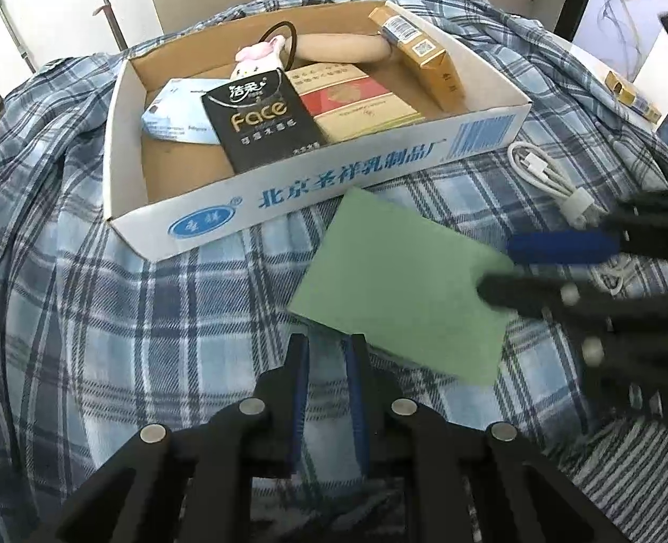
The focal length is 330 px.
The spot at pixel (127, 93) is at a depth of 16.9 cm.
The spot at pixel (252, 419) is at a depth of 7.2 cm.
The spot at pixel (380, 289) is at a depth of 14.0 cm.
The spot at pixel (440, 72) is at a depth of 16.8 cm.
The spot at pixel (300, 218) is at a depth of 16.1 cm.
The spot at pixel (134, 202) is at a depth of 13.9 cm.
